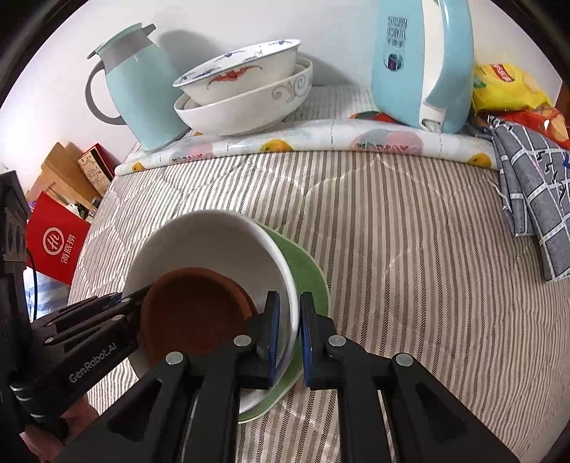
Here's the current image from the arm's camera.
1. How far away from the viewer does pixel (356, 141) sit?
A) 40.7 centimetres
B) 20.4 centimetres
B
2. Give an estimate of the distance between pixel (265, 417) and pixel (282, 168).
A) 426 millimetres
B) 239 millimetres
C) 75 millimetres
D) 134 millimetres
B
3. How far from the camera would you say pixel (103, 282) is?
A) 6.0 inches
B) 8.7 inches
B
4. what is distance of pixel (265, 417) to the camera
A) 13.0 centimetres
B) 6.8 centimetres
A
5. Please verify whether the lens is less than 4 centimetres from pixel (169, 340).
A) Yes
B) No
B
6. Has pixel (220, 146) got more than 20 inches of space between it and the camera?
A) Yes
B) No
B
